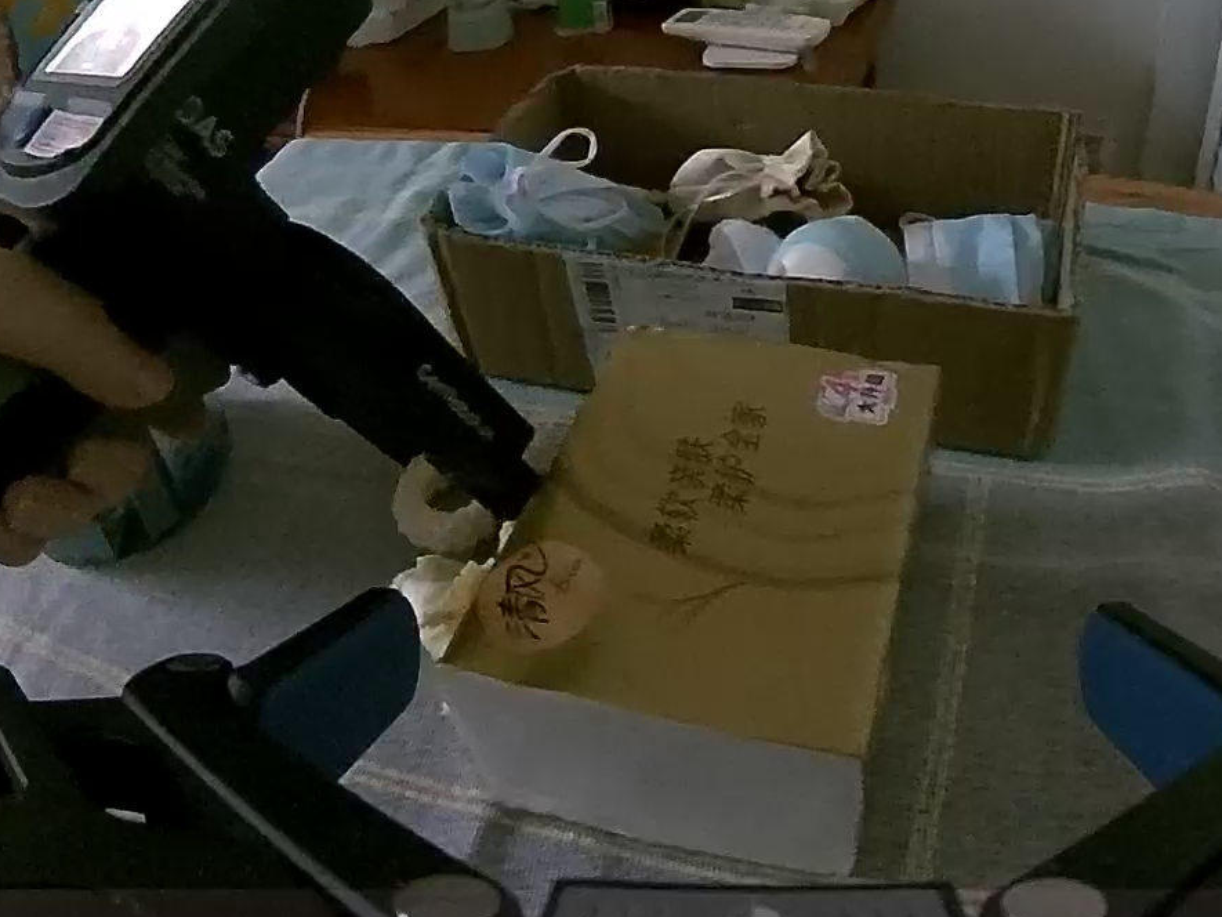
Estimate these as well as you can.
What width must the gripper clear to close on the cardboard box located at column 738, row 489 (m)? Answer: 0.091m.
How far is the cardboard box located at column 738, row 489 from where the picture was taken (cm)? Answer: 25.2cm.
